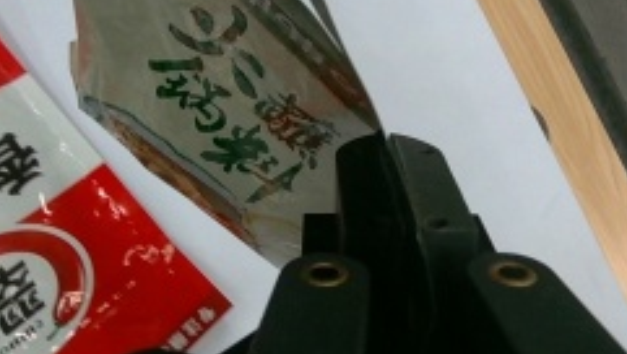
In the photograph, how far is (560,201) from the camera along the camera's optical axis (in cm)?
41.1

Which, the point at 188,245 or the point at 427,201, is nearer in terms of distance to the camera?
the point at 427,201

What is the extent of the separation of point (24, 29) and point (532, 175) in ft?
1.104

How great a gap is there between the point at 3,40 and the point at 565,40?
1313mm

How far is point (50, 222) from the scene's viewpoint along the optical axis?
28.1 cm

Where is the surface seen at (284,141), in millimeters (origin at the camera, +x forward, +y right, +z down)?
(139, -7, -9)

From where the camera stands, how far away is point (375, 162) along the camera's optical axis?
104 mm

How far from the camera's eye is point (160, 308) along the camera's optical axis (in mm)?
286

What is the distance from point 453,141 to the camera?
0.384 metres

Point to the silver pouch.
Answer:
(214,81)

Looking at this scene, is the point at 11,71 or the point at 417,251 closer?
the point at 417,251

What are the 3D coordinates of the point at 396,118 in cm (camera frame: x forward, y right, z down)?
(37.1, 5.5, -3.9)

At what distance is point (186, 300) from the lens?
28.9 centimetres

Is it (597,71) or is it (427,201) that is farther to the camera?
(597,71)

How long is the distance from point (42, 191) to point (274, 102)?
0.650ft

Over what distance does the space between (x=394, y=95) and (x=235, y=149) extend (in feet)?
0.787

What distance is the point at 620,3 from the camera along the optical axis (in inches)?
56.04

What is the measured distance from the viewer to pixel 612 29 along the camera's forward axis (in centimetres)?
139.2
